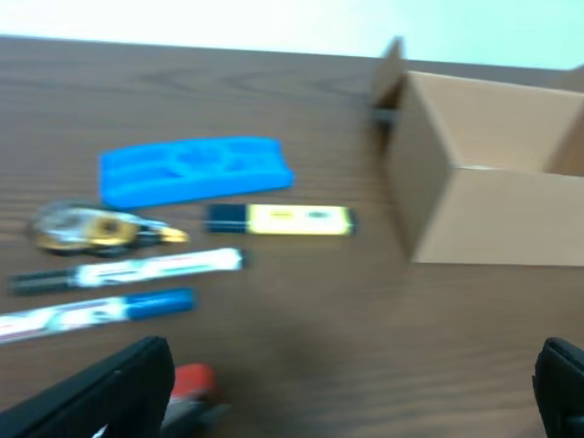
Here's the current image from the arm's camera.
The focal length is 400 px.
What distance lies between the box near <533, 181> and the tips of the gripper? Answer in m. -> ~0.212 meters
